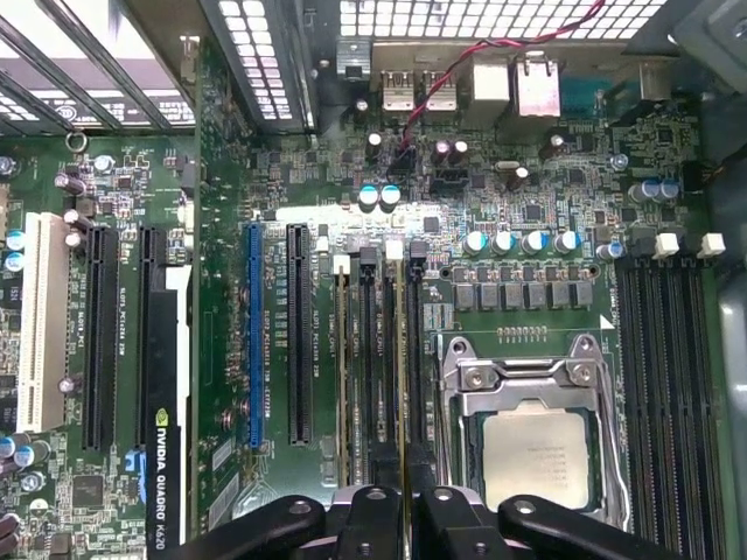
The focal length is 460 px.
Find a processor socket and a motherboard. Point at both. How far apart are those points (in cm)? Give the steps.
Processor socket: pixel (539, 438), depth ~ 18.9 cm
Motherboard: pixel (293, 175), depth ~ 20.3 cm
Offset across the image ~ 15.2 cm
Depth offset = 20.3 - 18.9 = 1.4 cm
Total distance = sqrt(offset across the image**2 + depth offset**2) = sqrt(15.2**2 + 1.4**2) = 15.3 cm
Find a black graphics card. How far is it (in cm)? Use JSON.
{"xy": [169, 468], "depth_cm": 12.2}
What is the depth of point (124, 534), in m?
0.18
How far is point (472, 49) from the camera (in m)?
0.18
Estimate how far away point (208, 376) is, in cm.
13.2
